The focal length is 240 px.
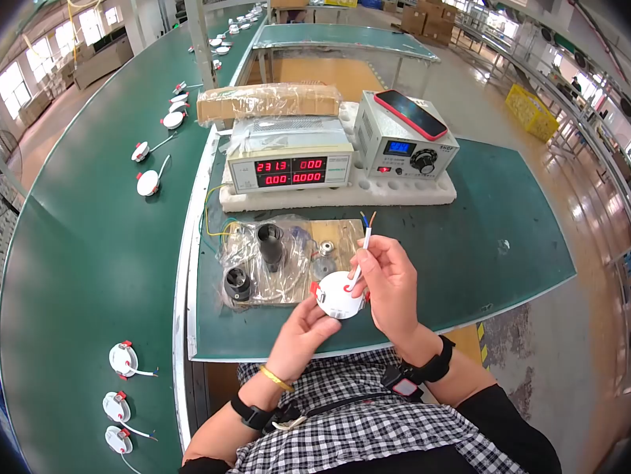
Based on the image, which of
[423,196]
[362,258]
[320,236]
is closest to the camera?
[362,258]

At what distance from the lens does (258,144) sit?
1.272 ft

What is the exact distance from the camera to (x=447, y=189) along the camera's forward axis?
52.8 centimetres

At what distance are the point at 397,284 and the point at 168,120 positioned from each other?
863 millimetres

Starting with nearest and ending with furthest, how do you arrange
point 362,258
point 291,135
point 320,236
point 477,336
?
point 362,258
point 291,135
point 320,236
point 477,336

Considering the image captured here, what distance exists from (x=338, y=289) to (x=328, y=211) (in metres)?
0.22

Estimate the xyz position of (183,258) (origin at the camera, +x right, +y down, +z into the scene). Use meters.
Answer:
(-0.282, 0.045, 0.461)

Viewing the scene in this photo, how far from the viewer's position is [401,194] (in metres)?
0.52

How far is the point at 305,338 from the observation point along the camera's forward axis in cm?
31.1

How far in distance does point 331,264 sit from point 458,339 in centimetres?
113.6

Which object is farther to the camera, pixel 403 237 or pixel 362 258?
pixel 403 237

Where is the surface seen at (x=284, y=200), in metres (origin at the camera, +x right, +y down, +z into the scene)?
(-0.064, -0.074, 0.488)

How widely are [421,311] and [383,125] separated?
1.224 ft

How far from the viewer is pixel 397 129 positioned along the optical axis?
42.6 centimetres

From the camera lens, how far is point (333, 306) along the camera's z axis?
0.34 metres

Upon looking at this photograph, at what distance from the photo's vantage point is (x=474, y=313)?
42.8cm

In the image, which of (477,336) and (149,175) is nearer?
(149,175)

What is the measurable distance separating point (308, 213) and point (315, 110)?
0.704 feet

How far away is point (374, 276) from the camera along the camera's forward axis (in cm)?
27.1

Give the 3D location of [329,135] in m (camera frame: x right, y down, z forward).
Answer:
(0.024, -0.181, 0.408)

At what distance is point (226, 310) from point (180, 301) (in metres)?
0.11

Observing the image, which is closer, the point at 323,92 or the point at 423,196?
the point at 323,92

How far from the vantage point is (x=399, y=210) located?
535 mm
